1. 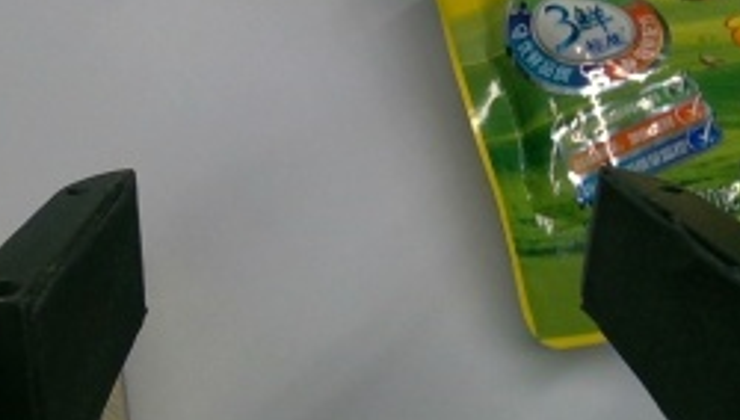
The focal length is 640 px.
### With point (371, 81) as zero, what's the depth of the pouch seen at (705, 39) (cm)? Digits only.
-4.7

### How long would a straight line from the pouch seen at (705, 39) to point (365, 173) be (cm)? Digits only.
9.8

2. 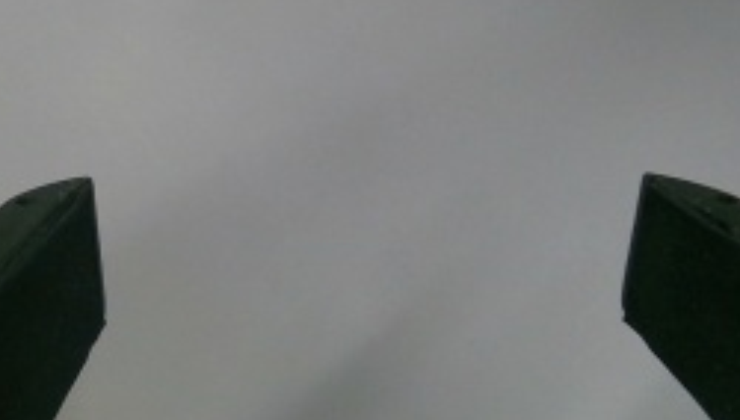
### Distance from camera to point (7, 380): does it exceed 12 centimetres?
no

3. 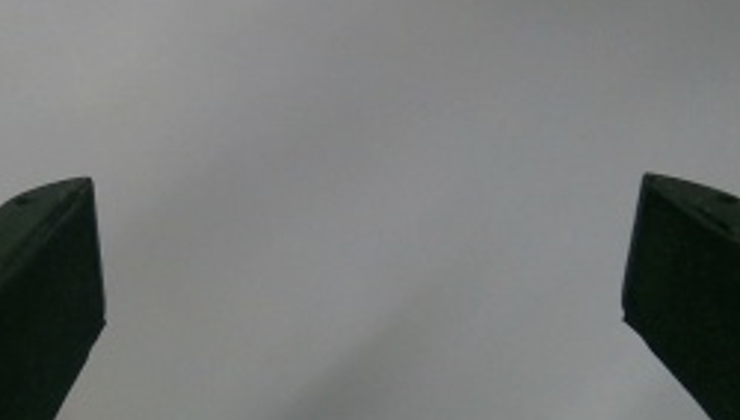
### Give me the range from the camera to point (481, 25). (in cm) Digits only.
23.5

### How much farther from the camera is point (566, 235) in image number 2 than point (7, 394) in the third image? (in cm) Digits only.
11.6

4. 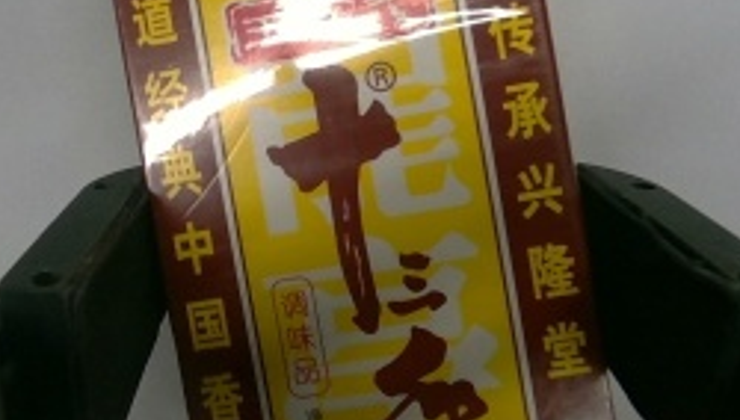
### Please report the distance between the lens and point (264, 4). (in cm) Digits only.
8.6

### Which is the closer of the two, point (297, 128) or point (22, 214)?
point (297, 128)

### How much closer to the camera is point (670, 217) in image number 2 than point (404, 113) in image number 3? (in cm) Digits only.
11.9

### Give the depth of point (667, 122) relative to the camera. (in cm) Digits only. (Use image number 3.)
20.7

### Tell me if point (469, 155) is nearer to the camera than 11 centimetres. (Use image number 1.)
no

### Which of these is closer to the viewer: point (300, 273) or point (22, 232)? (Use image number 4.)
point (300, 273)

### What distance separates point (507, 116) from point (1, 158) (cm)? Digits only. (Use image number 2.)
16.7

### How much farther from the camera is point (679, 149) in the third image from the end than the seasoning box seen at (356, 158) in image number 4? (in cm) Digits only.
11.3

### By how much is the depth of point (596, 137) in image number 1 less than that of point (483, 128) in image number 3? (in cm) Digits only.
4.0

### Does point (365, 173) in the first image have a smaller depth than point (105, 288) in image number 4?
no

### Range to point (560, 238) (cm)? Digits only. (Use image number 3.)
18.3

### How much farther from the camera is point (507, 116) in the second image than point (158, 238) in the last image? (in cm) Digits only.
12.9

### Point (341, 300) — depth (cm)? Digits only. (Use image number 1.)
17.7

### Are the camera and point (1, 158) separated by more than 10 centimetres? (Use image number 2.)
yes

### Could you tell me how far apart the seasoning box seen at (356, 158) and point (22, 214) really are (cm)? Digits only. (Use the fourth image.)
6.8

